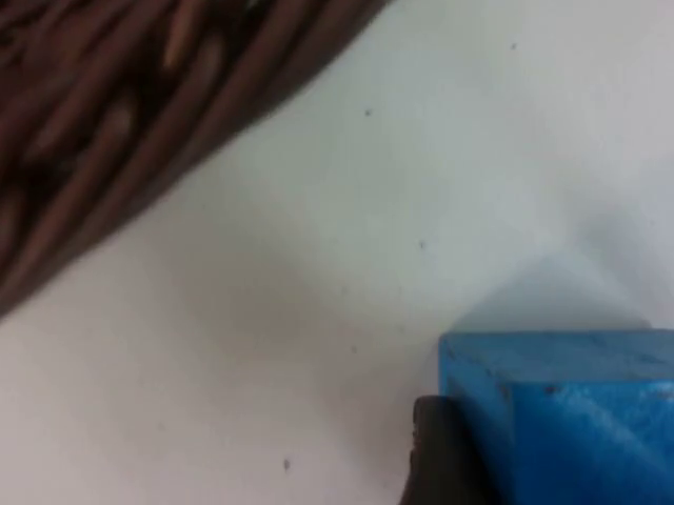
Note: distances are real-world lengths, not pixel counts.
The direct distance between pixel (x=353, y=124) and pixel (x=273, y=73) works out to 0.018 m.
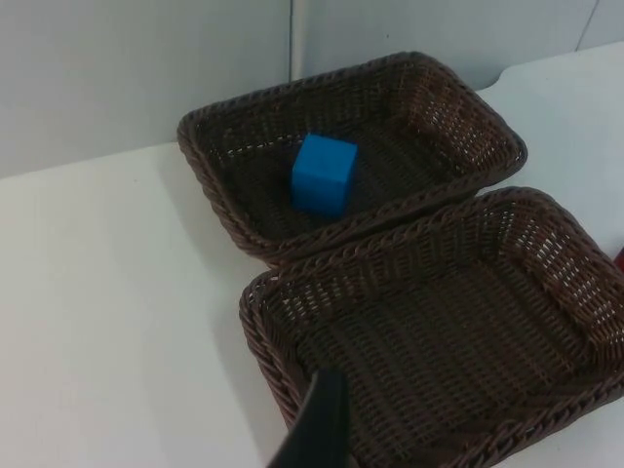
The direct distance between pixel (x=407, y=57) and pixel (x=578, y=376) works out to 0.362 m.
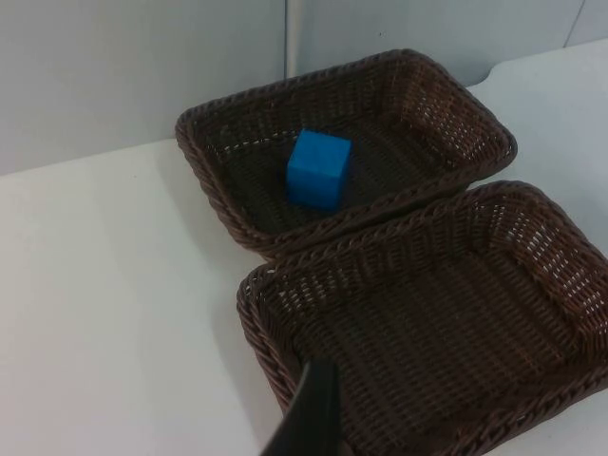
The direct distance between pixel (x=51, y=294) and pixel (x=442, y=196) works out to 0.354 m.
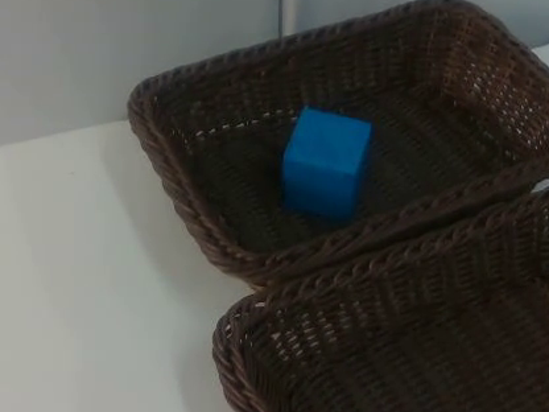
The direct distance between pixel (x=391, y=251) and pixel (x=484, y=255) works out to 0.067 m.
